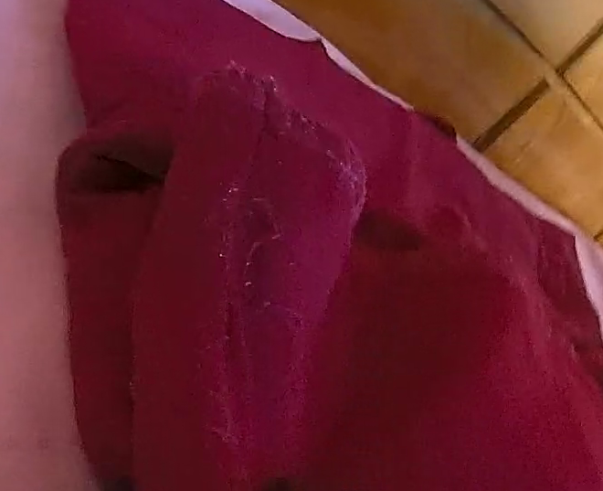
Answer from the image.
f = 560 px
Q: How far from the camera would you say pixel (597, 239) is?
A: Approximately 0.926 m.
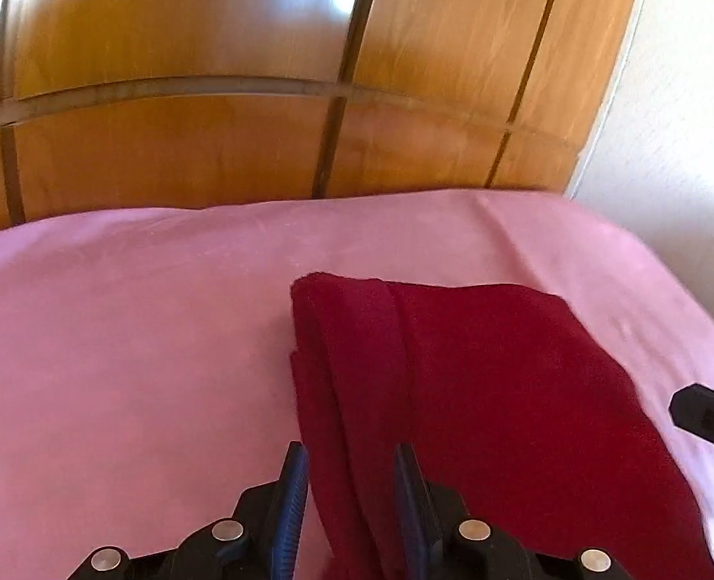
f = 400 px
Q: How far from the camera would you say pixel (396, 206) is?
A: Approximately 0.538 m.
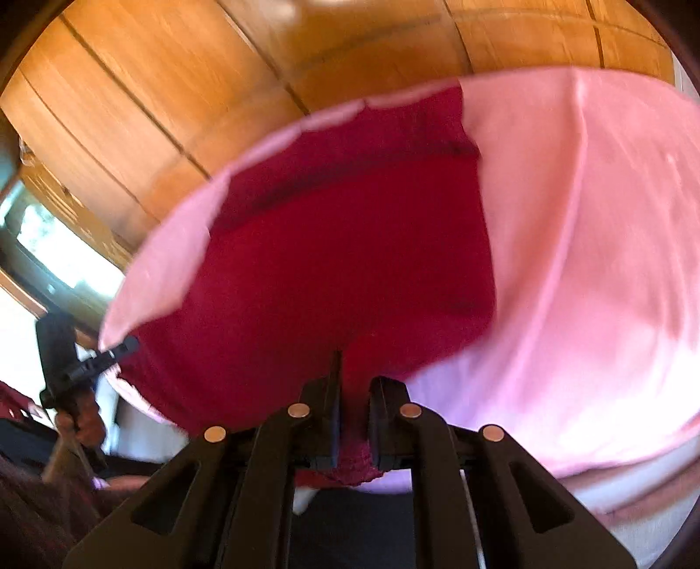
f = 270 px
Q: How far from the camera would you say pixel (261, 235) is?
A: Approximately 0.330 m.
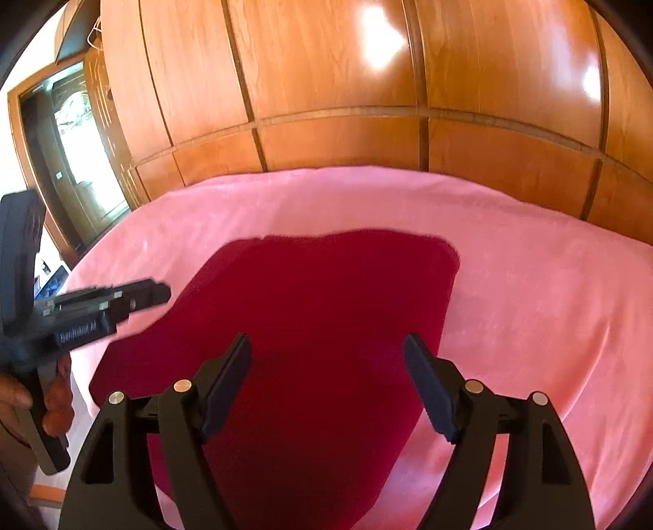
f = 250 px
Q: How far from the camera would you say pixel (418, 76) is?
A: Approximately 0.303 m.
